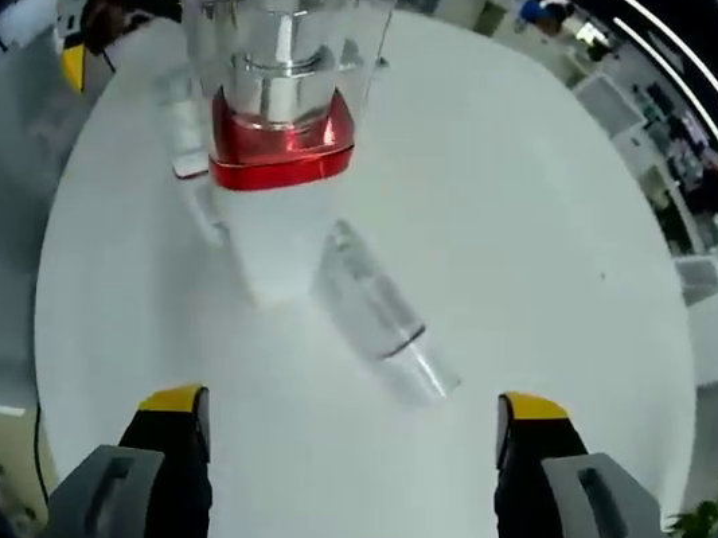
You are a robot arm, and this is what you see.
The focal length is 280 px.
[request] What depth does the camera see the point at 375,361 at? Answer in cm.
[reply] 17.4
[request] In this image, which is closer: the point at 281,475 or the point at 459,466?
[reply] point at 281,475
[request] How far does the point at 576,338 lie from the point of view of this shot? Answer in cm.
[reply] 22.1
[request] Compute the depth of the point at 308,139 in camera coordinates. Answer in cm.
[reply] 6.3
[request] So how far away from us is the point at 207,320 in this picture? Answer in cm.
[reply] 15.8
